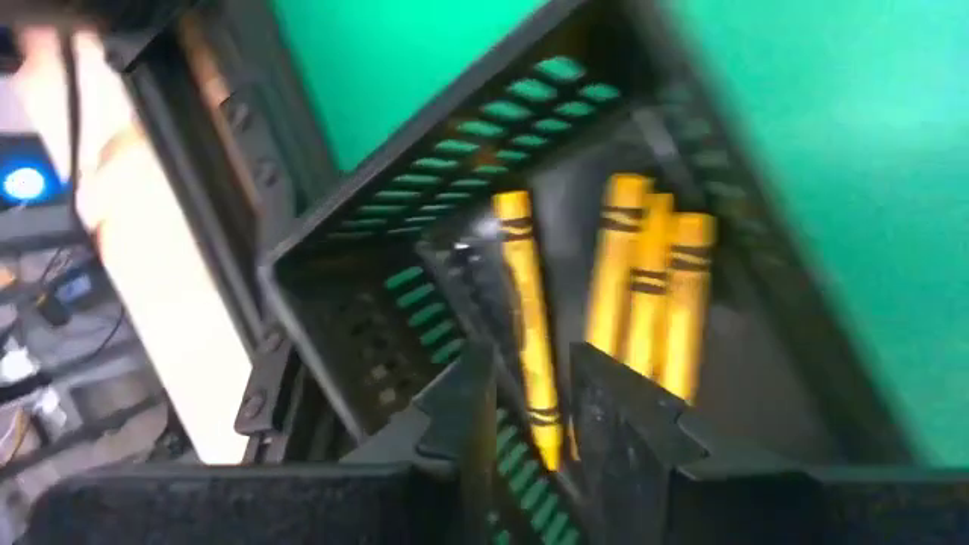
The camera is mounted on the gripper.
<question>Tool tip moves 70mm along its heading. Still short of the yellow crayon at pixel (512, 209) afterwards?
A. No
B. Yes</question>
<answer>A</answer>
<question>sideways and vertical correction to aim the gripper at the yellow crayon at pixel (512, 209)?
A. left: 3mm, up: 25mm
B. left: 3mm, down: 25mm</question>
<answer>A</answer>
